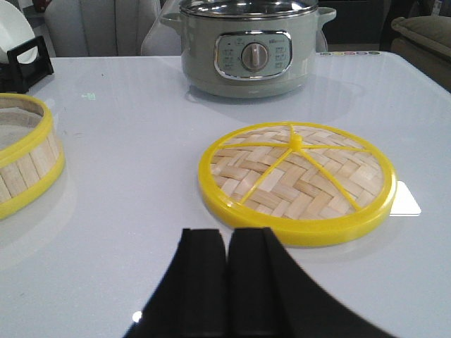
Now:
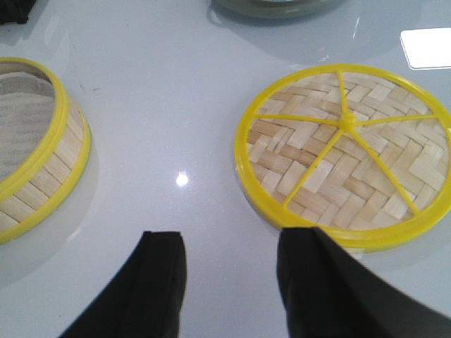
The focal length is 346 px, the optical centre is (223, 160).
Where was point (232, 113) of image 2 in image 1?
[199, 152]
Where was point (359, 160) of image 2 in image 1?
[306, 169]
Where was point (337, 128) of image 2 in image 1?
[287, 149]
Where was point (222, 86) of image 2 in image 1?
[192, 136]
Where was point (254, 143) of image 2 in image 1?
[216, 163]
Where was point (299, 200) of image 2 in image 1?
[255, 198]
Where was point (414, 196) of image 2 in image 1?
[355, 197]
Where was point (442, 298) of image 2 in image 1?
[391, 281]
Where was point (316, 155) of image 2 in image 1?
[270, 165]
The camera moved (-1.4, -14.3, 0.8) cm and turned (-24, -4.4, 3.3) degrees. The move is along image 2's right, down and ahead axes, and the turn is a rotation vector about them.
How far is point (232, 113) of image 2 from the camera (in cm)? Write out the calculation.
Match in image 1: (199, 152)
Lens distortion: small
Without the rotation = (199, 152) rotated by (24, 4.4, -3.3) degrees = (220, -3)
Shift in y = -3 - 113 = -116 px
Pixels from centre = -3 - 160 = -163 px
Depth = (focal length · move down - pixels from centre · move ahead) / shift = (346 · (-14.3) - (-163) · 0.8) / (-116) = (-4947.8 - (-130.4)) / (-116) = -4817.4 / (-116) = 41.5 cm
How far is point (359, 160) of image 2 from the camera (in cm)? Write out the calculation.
Match in image 1: (306, 169)
Lens distortion: small
Without the rotation = (306, 169) rotated by (24, 4.4, -3.3) degrees = (340, 9)
Shift in y = 9 - 160 = -151 px
Pixels from centre = 9 - 160 = -151 px
Depth = (focal length · move down - pixels from centre · move ahead) / shift = (346 · (-14.3) - (-151) · 0.8) / (-151) = (-4947.8 - (-120.8)) / (-151) = -4827 / (-151) = 32.0 cm
